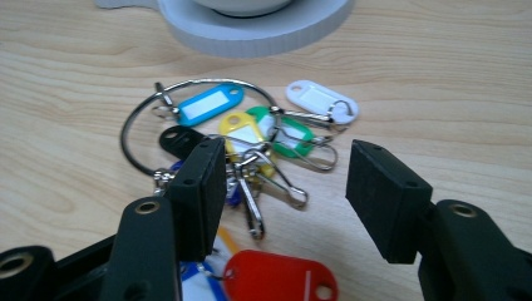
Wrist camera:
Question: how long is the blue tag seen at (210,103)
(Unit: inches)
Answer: 1.7

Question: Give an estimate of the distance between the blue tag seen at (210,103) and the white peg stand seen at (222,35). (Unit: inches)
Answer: 2.2

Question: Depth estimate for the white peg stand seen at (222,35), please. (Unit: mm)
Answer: 195

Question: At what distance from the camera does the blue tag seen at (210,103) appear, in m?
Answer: 0.175

